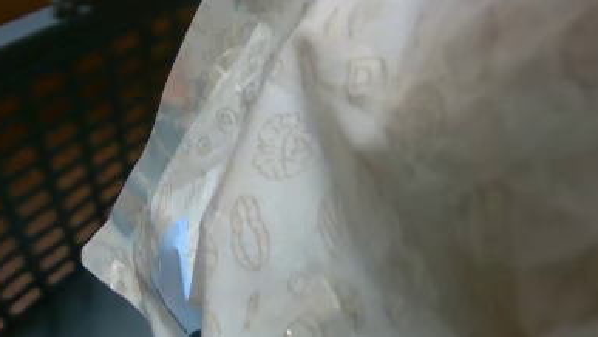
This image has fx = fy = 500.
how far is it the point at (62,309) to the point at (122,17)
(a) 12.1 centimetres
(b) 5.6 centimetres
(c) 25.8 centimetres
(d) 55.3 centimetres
(c) 25.8 centimetres
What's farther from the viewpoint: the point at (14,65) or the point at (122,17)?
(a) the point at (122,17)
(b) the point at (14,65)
(a) the point at (122,17)
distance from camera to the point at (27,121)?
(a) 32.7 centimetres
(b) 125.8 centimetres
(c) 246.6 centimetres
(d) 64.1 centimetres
(a) 32.7 centimetres
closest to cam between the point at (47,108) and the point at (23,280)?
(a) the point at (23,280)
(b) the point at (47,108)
(b) the point at (47,108)
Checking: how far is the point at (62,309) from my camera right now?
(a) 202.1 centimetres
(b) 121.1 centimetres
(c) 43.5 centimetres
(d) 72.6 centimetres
(c) 43.5 centimetres
